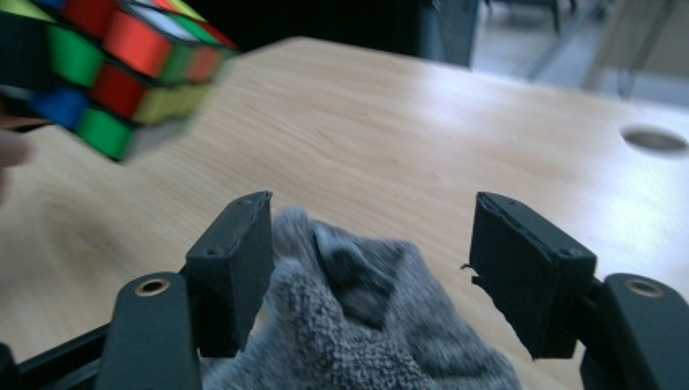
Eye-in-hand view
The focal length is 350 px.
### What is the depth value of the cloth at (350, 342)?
About 14.2 cm

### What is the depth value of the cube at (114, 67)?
About 12.2 cm

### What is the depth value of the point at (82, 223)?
About 27.8 cm

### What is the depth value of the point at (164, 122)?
About 14.7 cm

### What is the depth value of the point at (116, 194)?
About 30.7 cm

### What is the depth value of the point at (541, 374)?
About 16.9 cm

